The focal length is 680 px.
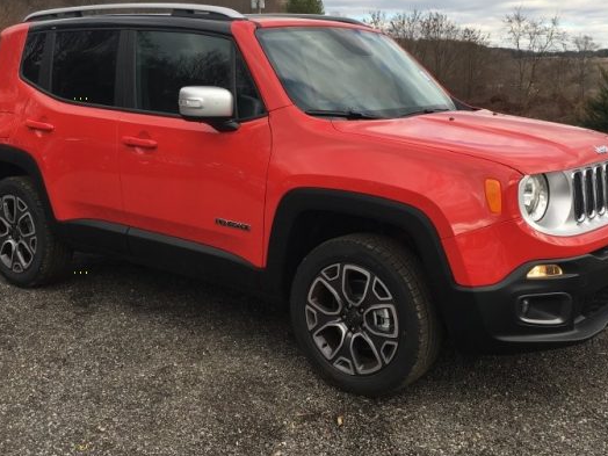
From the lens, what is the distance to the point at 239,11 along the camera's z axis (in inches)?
160

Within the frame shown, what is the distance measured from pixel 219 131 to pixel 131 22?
1.08 m

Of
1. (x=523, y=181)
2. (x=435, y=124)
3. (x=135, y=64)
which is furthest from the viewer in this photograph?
(x=135, y=64)

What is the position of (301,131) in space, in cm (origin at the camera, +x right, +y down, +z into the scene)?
(-1, -48, 340)

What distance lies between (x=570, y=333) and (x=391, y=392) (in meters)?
0.88

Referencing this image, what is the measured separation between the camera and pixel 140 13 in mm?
4241

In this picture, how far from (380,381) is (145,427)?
1.11 meters

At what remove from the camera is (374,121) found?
137 inches

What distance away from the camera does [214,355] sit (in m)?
3.89

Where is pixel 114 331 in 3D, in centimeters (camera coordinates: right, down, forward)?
(-117, 63, 422)

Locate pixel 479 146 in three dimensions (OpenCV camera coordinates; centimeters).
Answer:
(79, -37, 307)

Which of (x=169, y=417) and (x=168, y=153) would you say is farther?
(x=168, y=153)

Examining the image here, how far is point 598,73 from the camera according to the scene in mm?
14350

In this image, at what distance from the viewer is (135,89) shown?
4092mm

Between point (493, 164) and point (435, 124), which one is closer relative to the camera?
point (493, 164)

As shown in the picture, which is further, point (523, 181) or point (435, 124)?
point (435, 124)

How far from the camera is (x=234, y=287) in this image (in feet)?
12.6

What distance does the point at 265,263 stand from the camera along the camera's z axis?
3613 mm

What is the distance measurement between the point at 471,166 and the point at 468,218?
0.74 ft

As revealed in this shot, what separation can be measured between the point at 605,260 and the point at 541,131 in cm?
77

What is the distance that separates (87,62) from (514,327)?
3.07 meters

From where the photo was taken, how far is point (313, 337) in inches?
137

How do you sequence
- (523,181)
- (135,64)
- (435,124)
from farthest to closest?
(135,64) > (435,124) > (523,181)
